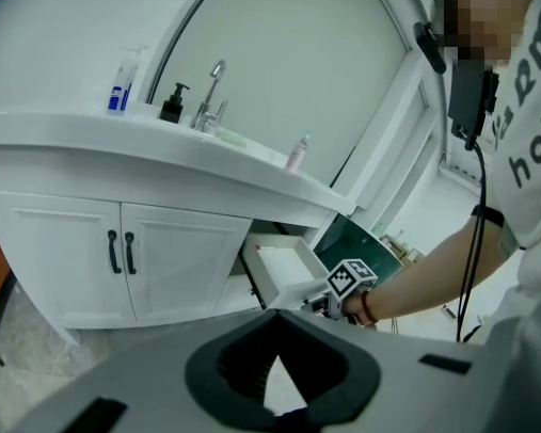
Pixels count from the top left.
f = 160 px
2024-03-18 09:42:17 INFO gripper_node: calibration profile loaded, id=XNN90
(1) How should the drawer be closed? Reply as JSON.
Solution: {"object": "drawer", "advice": "Push the front gently and evenly, keeping fingers clear of the edges."}
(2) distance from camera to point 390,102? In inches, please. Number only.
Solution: 44
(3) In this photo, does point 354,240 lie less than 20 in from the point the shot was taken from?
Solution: No.
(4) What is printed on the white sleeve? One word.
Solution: Letters
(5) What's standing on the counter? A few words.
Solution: Tap, clear bottle, black-topped dispenser, pink bottle
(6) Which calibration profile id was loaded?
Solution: The loaded calibration profile id was XNN90.
